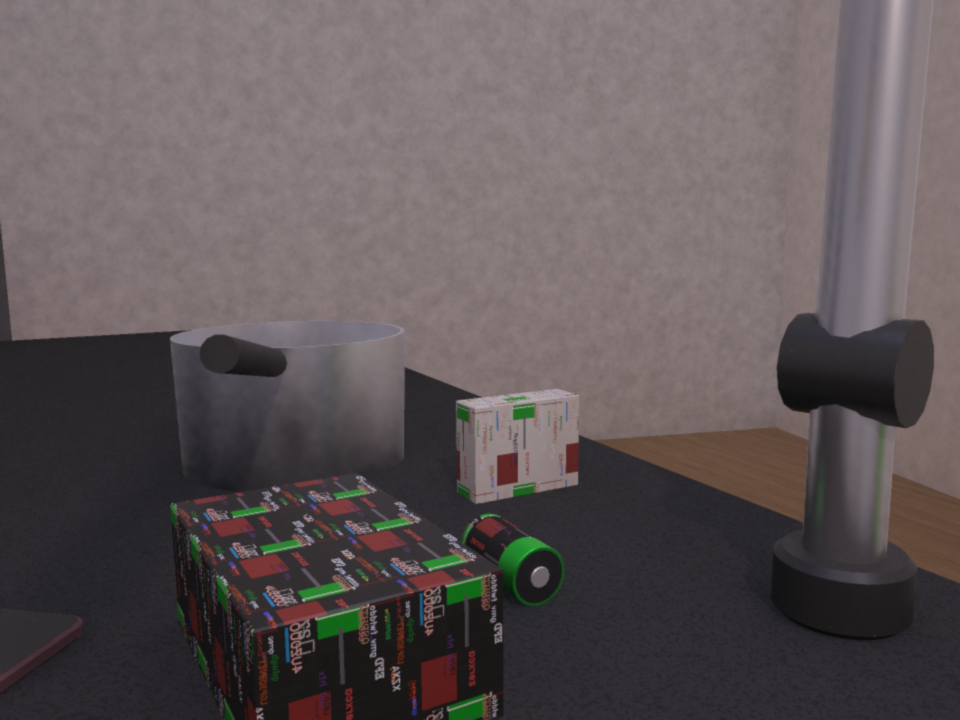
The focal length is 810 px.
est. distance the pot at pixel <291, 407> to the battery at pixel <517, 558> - 0.265 meters
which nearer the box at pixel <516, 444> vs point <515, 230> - the box at pixel <516, 444>
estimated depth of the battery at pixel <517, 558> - 0.432 meters
